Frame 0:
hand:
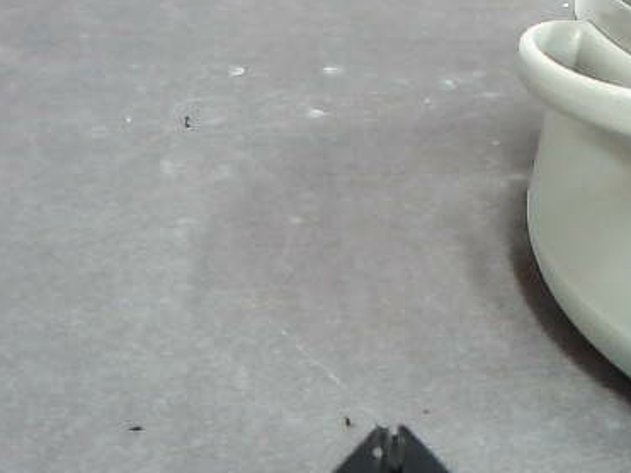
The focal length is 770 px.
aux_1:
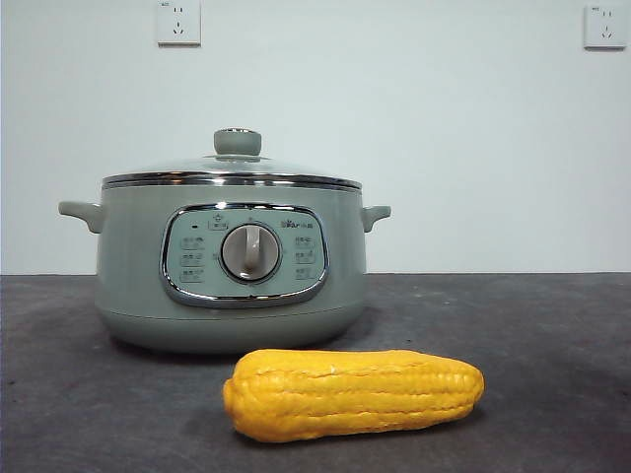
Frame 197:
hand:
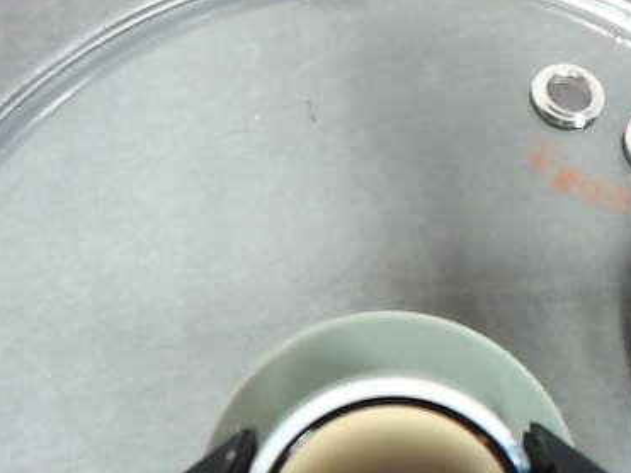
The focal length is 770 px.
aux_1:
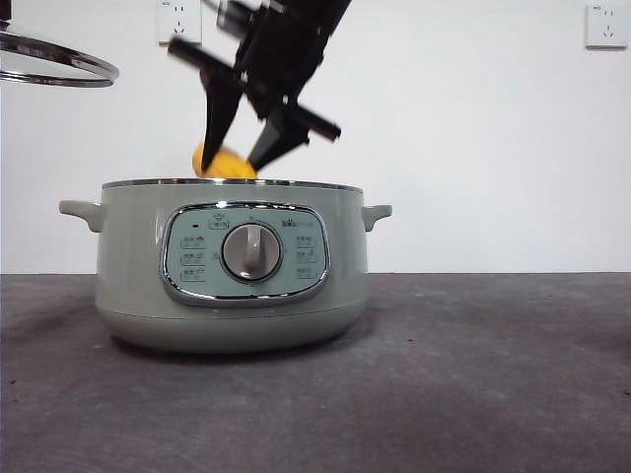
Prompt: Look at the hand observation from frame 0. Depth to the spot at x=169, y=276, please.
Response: About 341 millimeters

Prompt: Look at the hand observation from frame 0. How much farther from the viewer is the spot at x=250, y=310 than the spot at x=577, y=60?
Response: About 75 millimeters

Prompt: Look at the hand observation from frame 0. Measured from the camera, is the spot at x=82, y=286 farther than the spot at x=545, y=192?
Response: Yes

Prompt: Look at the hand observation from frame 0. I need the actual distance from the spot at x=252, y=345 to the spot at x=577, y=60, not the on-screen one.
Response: About 157 millimeters

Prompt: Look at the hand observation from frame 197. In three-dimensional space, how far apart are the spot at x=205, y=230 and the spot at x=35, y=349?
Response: About 123 millimeters

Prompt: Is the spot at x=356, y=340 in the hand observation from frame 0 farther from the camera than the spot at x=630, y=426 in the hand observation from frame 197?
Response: No

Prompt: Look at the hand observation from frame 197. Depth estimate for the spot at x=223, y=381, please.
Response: About 451 millimeters

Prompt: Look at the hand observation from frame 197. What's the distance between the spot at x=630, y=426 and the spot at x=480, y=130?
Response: About 194 millimeters

